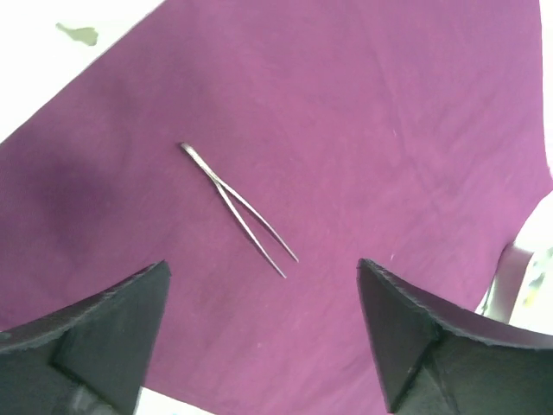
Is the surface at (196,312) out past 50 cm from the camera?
No.

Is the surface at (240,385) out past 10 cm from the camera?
Yes.

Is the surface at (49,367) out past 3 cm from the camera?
Yes.

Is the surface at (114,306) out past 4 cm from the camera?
Yes.

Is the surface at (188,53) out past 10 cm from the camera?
Yes.

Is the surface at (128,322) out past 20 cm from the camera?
No.

